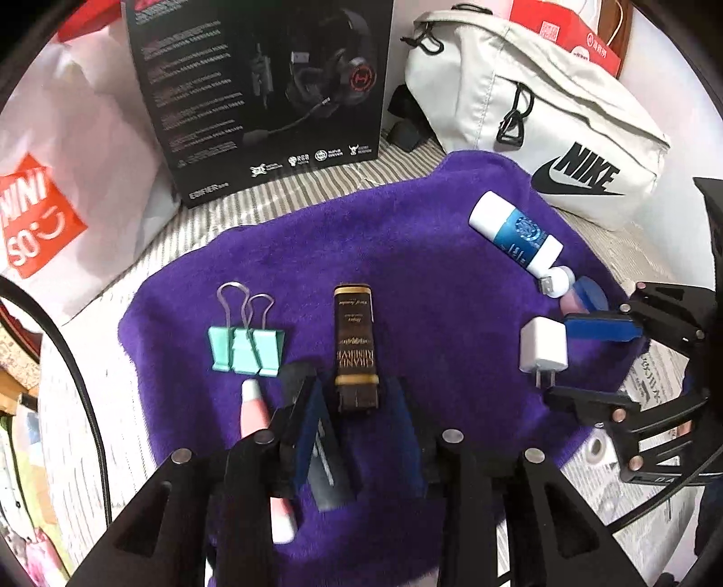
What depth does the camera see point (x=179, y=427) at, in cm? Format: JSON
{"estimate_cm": 11.3}

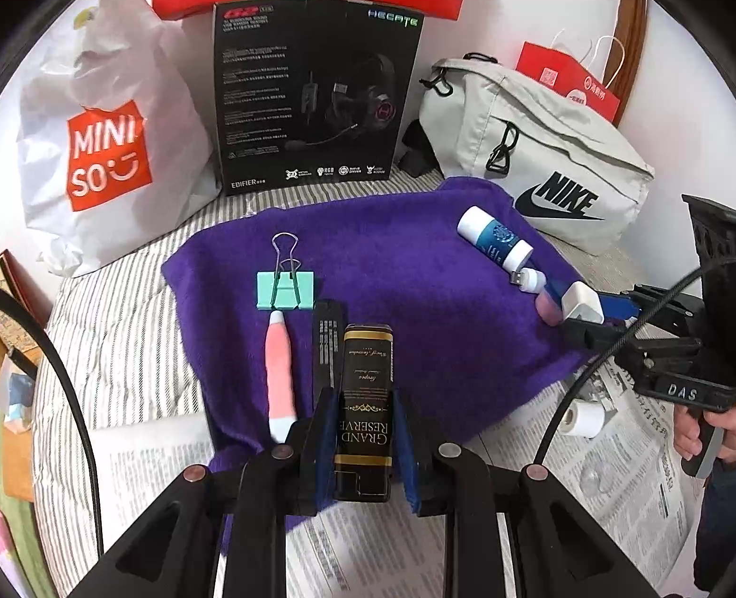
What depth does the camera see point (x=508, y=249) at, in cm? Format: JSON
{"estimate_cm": 25.0}

